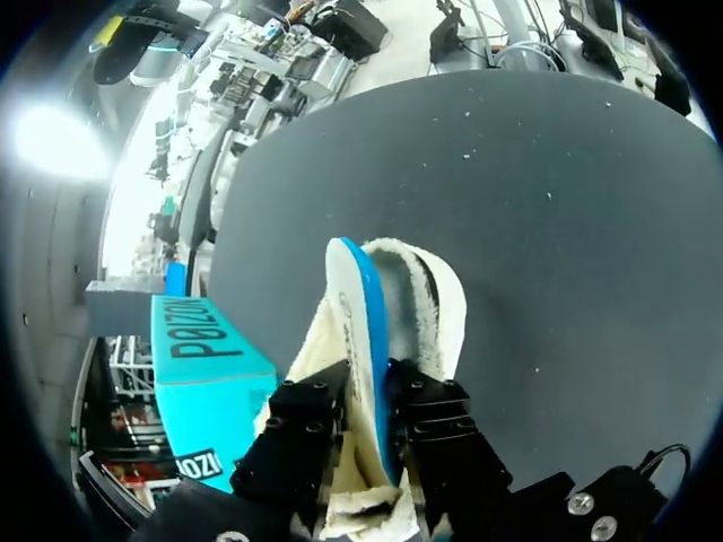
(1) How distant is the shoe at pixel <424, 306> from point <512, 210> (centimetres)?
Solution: My estimate is 8.6 cm.
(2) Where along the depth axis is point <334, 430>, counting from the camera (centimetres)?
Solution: 6.7 cm, roughly.
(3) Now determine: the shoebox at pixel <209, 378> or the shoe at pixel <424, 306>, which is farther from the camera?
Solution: Farther: the shoebox
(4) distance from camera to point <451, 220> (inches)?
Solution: About 6.0 in.
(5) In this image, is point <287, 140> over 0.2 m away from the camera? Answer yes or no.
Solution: Yes.
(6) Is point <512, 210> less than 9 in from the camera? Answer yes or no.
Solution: Yes.
